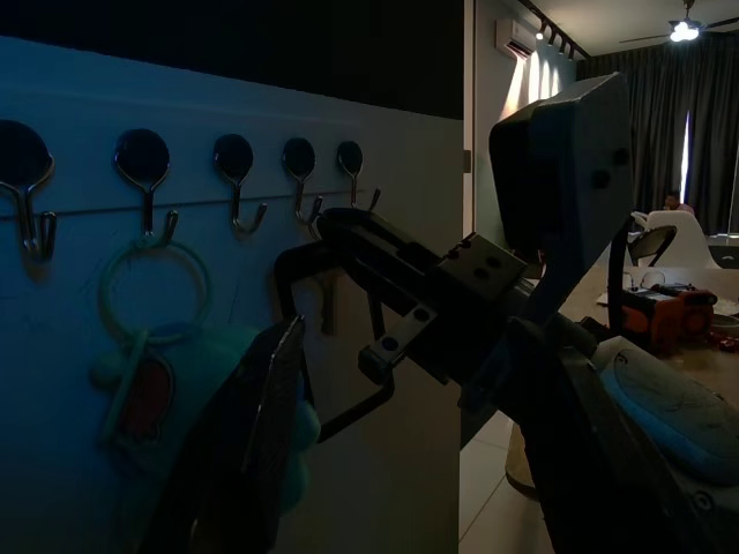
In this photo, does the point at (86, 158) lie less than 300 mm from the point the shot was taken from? yep
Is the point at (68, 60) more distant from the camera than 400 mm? nope
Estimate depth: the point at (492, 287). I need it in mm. 183 mm
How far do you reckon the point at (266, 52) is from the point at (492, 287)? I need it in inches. 6.2 in
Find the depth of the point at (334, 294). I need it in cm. 26.7 cm
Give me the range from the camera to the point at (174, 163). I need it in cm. 18.3 cm
